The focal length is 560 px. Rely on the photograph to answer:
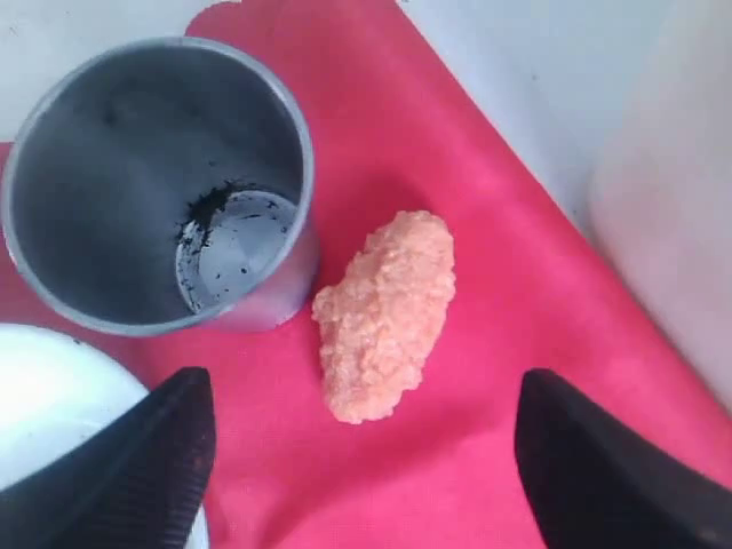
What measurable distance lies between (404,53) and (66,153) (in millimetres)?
126

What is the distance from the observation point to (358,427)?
0.190 metres

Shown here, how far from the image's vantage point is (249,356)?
0.201 m

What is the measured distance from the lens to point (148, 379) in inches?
7.97

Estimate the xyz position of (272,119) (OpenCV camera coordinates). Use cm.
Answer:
(-2.6, -3.8, 16.2)

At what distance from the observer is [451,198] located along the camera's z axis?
20.4 centimetres

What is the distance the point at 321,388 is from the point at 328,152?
8.8 centimetres

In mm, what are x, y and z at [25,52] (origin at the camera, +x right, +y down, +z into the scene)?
(-151, -90, 255)

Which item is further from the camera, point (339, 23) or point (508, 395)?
point (339, 23)

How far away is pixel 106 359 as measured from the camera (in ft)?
0.575

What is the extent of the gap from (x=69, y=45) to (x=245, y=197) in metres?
0.115

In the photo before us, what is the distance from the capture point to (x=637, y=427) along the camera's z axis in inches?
7.06

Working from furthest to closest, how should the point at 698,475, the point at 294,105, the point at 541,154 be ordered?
the point at 541,154 → the point at 294,105 → the point at 698,475

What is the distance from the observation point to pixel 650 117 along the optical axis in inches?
5.60

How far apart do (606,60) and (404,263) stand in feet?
0.401

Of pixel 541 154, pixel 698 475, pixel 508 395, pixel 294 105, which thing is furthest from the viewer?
pixel 541 154

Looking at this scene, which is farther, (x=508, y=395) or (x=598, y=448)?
(x=508, y=395)

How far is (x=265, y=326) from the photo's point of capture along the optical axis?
0.196 meters

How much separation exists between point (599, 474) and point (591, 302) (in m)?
0.112

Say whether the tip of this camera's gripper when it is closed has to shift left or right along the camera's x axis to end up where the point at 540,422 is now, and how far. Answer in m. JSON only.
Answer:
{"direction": "right", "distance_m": 0.031}

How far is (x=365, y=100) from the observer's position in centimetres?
21.8

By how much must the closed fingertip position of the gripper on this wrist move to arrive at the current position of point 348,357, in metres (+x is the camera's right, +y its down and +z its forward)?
(-0.007, 0.000, 0.061)

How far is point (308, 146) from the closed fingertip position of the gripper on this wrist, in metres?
0.065

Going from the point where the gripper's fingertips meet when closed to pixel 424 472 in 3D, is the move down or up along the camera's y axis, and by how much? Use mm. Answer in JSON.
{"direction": "down", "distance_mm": 38}

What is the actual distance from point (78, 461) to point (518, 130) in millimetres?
188

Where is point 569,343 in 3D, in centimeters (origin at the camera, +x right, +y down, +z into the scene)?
(6.8, 3.0, 18.7)
